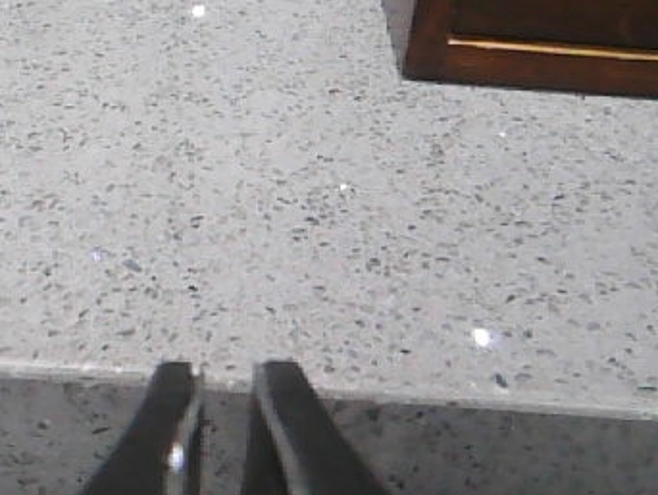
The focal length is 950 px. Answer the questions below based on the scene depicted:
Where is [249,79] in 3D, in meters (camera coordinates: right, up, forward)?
(-0.023, 0.048, 0.271)

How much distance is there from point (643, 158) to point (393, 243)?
0.083 meters

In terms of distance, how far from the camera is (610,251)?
23.0 cm

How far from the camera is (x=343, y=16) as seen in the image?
0.310 meters

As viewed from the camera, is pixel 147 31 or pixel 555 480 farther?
pixel 147 31

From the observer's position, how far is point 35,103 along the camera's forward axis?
249mm

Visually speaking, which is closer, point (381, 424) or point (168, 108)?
point (381, 424)

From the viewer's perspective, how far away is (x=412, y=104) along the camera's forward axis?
27.1 centimetres

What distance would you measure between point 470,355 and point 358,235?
0.134 feet

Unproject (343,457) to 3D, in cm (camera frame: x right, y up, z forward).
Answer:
(0.1, -1.9, 9.2)

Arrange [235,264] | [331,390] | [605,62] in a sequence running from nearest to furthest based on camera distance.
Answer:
[331,390]
[235,264]
[605,62]

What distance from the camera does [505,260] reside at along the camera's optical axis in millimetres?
222

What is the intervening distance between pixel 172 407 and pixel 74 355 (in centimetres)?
9.1

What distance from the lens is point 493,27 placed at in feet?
0.890

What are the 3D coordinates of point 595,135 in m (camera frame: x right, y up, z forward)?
(0.073, 0.031, 0.268)

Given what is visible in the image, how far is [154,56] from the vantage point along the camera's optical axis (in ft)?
0.904

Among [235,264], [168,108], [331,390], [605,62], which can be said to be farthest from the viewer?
[605,62]

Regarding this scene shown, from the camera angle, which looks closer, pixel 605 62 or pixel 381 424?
pixel 381 424

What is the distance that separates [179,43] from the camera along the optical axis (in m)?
0.284

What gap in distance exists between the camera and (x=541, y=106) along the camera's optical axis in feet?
0.910

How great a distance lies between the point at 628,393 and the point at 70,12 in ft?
0.650

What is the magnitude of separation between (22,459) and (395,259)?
3.55 inches
